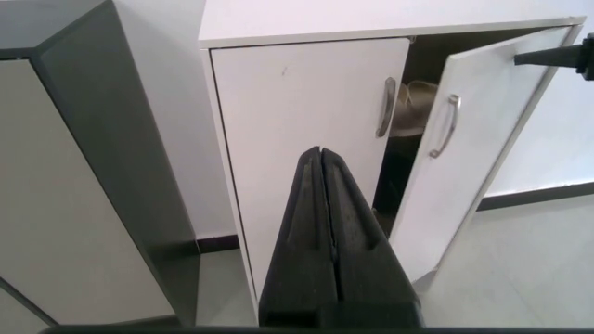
Q: Point (509, 242) farther than point (357, 100) by (inches)? Answer in JSON.
A: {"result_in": 23.7}
Q: From the camera's point of view, which is nearer: point (149, 173) or point (121, 70)? Answer in JSON.
A: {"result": "point (121, 70)"}
Q: What's the distance to point (366, 27) from the camera position (inches)? Answer in JSON.
A: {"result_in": 15.4}
Q: Tell me the distance from the camera to point (34, 100). Report lengths in inches. Answer in JSON.
A: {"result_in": 14.4}
Q: Find the distance between point (289, 117) and the camera. Report lengths in inches. Answer in JSON.
A: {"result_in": 17.5}
